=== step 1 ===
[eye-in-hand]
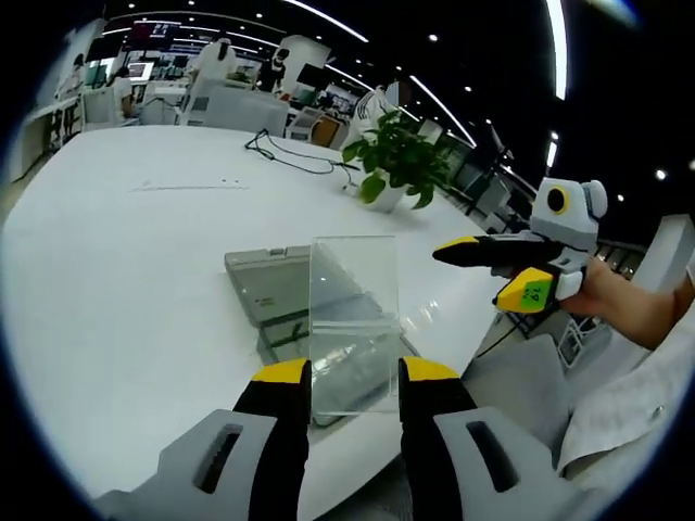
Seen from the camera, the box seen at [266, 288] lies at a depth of 26.3 cm.
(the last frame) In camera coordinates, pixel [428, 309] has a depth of 42.5 cm.
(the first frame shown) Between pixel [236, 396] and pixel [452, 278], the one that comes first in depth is pixel [236, 396].
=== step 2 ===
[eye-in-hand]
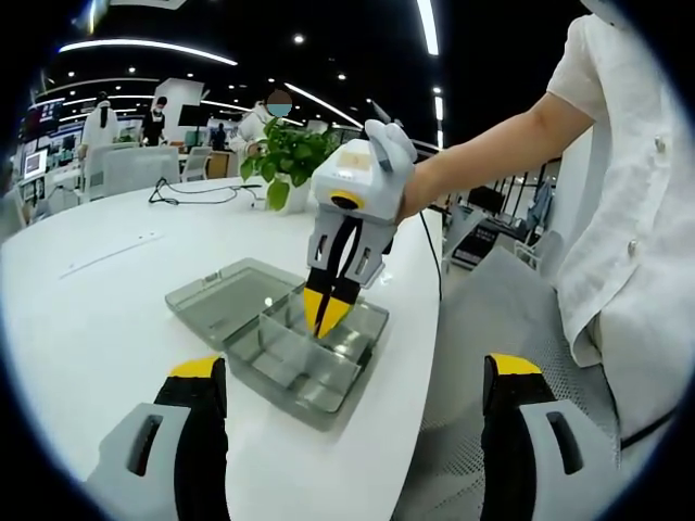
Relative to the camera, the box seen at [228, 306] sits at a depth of 23.9 cm.
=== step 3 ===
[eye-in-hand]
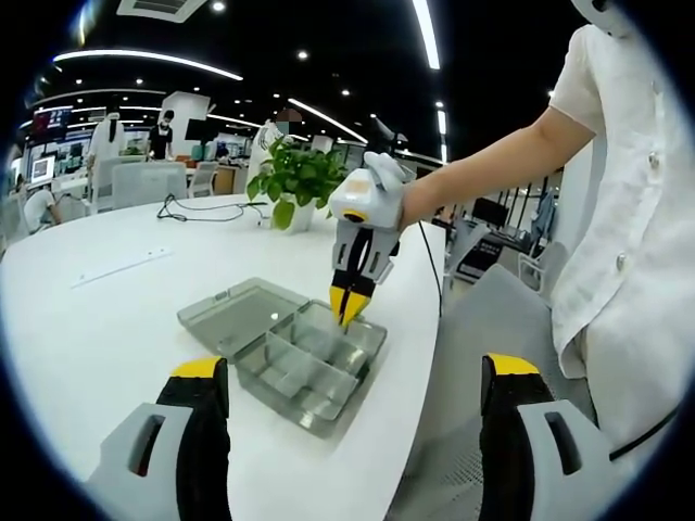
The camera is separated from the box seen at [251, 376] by 17.5 cm.
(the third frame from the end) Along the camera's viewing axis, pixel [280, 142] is 91.4 cm out.
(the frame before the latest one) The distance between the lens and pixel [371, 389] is 21.5 cm.
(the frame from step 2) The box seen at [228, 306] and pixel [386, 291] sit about 27.1 cm from each other.
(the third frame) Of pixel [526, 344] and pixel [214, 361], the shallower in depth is pixel [214, 361].
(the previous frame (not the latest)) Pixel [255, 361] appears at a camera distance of 20.8 cm.
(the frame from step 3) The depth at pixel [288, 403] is 16.1 cm.
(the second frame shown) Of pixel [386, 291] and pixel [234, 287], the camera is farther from pixel [386, 291].
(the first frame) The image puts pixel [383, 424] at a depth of 20.9 cm.
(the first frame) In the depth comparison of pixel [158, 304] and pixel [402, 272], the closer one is pixel [158, 304].
